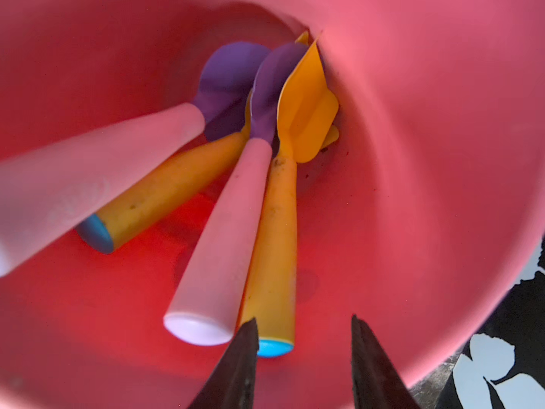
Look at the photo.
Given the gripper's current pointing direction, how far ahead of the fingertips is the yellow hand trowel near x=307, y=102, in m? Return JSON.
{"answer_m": 0.099}
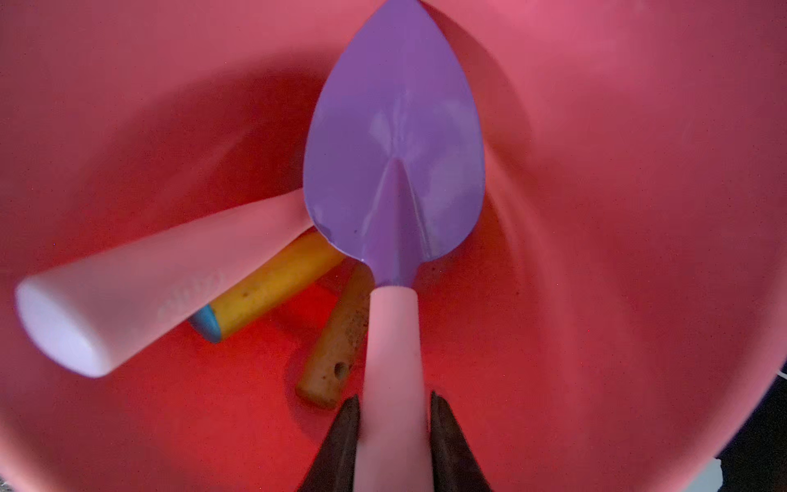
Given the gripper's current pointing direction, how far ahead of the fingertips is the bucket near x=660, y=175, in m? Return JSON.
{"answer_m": 0.015}
